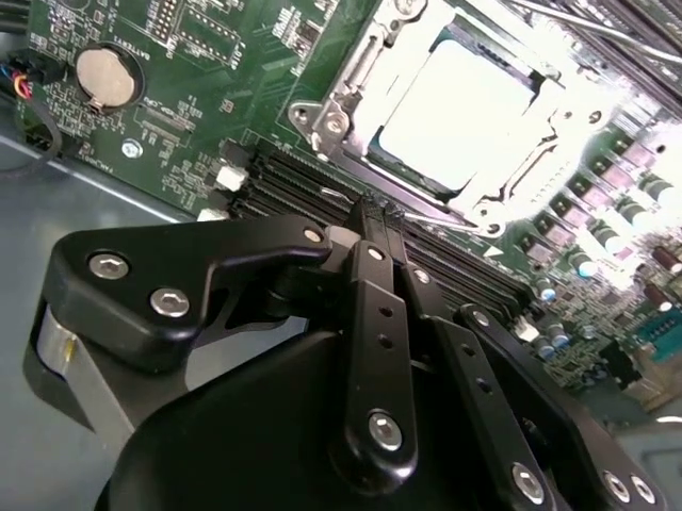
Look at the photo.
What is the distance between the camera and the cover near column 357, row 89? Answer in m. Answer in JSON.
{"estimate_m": 0.15}

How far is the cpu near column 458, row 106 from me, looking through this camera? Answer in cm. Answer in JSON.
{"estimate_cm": 15}

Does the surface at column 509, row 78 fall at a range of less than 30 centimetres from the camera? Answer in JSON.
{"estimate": true}

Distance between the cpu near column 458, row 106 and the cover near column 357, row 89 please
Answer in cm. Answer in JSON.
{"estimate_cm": 4}

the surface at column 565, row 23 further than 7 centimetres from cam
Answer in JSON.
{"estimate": true}

